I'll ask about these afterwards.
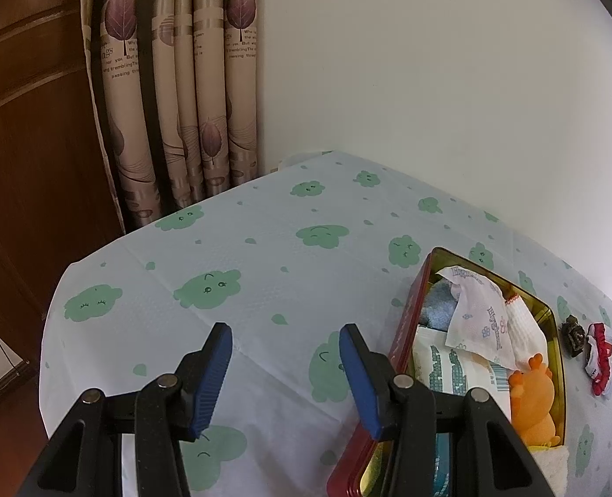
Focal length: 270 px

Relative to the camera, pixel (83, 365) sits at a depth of 156mm.
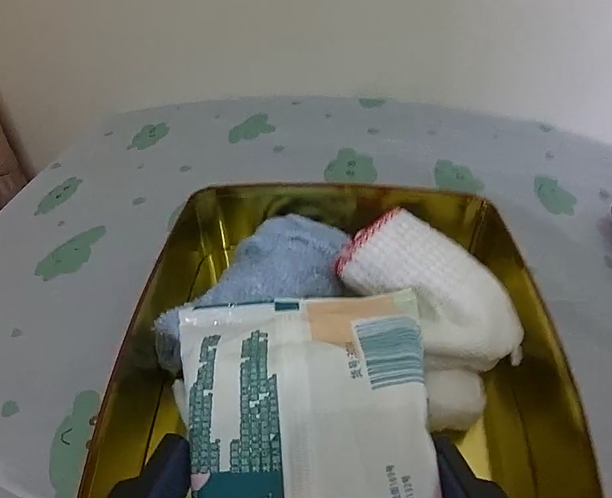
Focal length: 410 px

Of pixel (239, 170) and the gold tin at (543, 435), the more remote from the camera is pixel (239, 170).
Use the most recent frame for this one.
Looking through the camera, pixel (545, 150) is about 383mm away.
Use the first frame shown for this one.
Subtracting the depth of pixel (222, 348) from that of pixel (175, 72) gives 346mm.
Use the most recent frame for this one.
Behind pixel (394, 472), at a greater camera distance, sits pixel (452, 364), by 60mm.
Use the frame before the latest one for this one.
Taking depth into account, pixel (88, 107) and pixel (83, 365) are 453mm apart.
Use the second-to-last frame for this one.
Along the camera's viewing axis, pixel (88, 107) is 324mm out.
